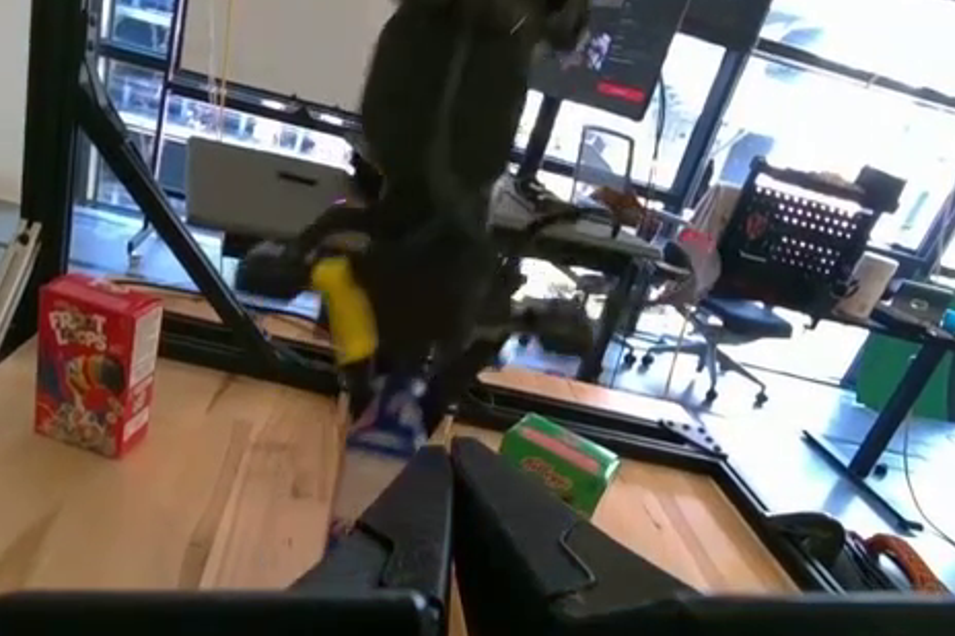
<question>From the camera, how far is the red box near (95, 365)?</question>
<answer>Around 18.8 inches.</answer>
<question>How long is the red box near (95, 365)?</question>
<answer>Around 5.0 inches.</answer>
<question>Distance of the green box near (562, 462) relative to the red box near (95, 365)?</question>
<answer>Around 13.0 inches.</answer>
